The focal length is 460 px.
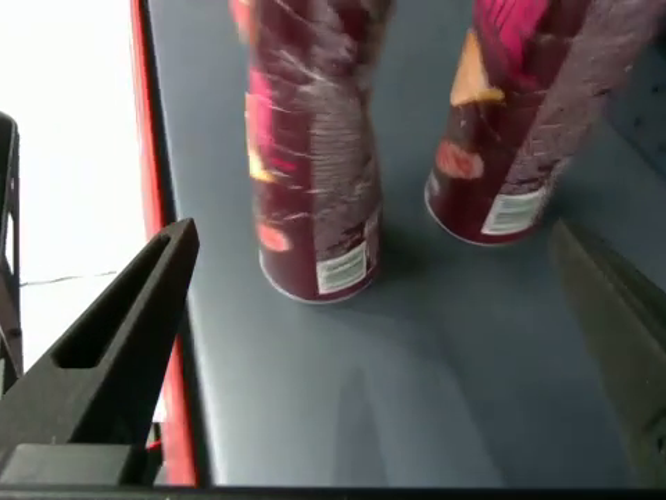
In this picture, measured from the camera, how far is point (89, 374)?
0.076 metres

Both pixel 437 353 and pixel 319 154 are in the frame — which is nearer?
pixel 319 154

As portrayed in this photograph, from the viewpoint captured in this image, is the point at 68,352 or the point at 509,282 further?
the point at 509,282

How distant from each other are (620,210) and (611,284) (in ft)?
0.690

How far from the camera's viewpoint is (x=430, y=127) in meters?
0.312

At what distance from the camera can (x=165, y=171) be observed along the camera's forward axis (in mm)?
301

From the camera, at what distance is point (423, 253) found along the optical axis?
25.6cm

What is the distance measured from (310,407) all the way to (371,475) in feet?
0.134

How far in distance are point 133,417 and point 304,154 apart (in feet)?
0.302

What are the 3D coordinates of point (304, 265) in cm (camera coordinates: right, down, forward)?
(-1.3, 0.7, 20.6)

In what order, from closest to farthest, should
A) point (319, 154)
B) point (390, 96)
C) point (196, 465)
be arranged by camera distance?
point (319, 154), point (196, 465), point (390, 96)

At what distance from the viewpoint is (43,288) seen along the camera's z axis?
46.7 centimetres

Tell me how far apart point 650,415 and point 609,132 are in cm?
27.8

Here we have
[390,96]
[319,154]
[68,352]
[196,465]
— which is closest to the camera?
[68,352]

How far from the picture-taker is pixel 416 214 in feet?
0.890

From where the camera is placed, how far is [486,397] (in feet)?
0.711

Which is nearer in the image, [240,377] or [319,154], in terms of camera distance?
[319,154]

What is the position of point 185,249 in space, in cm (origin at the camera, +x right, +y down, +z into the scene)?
(-3.7, 0.0, 11.5)

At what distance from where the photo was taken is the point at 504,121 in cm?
18.3

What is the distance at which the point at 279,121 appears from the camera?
0.137 metres

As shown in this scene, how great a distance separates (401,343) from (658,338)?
156mm

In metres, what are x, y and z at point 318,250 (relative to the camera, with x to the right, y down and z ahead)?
(-0.006, 0.000, 0.196)

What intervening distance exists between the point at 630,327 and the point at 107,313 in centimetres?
10.2
